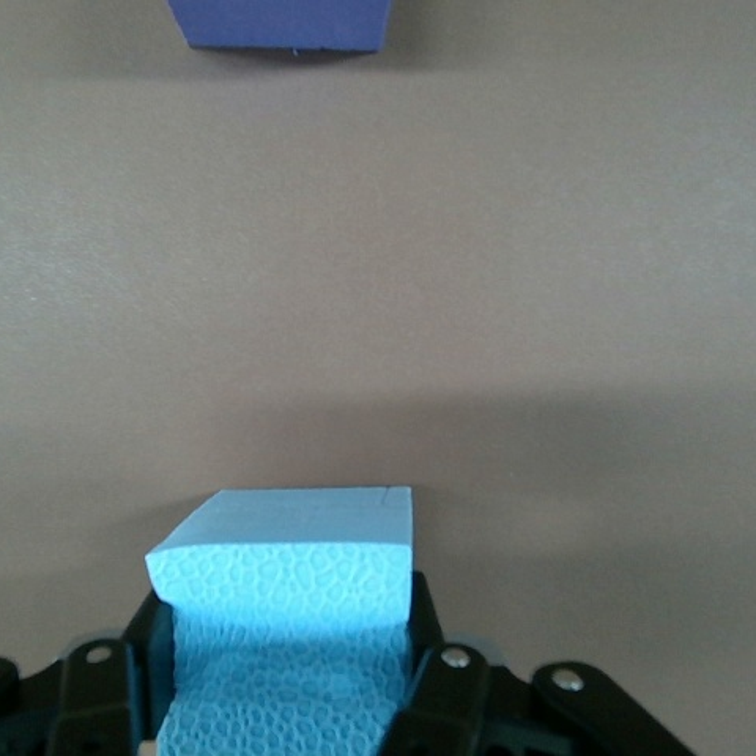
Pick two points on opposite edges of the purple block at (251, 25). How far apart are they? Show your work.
Real span ≈ 5.8 cm
Opposite edges: (180, 25), (385, 25)
Span in the image = 385 - 180 = 205 px
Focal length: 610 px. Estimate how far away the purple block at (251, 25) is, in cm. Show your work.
Depth = focal length * real span / span in the image = 610 * 5.8 / 205 = 17.3 cm
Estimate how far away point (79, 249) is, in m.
0.187
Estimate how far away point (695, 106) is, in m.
0.191
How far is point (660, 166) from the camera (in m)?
0.192
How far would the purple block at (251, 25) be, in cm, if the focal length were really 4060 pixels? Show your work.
Depth = focal length * real span / span in the image = 4060 * 5.8 / 205 = 114.9 cm
